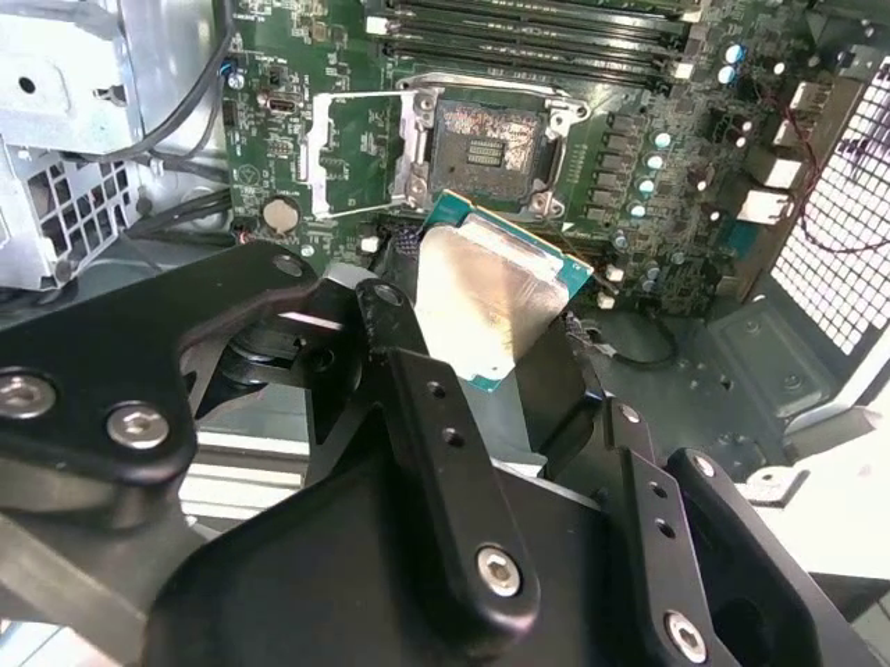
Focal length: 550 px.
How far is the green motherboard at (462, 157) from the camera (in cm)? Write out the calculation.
Real size: about 28.8 cm
Edges: (230, 157), (748, 157)
Apparent size = 748 - 230 = 518 px
Depth = focal length * real size / apparent size = 550 * 28.8 / 518 = 30.6 cm
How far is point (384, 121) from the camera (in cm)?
29.6
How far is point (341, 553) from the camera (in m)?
0.063
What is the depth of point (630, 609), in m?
0.068
